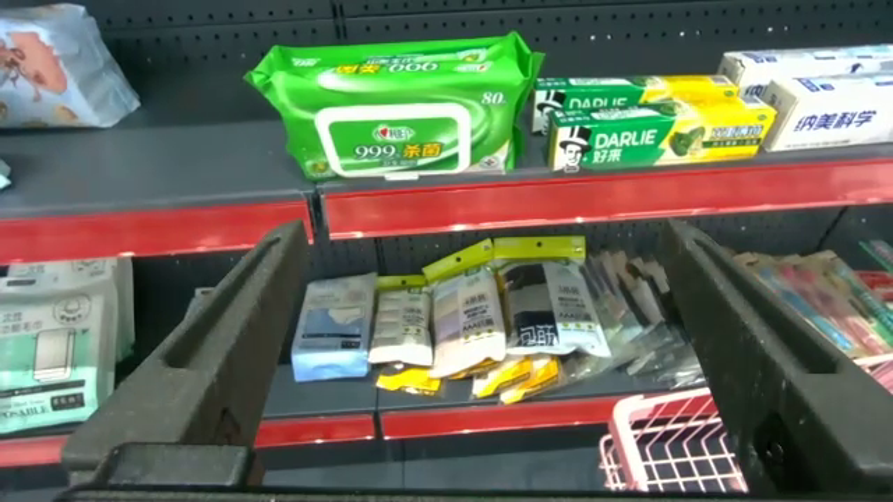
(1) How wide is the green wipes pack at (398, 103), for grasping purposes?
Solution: Around 10.4cm across.
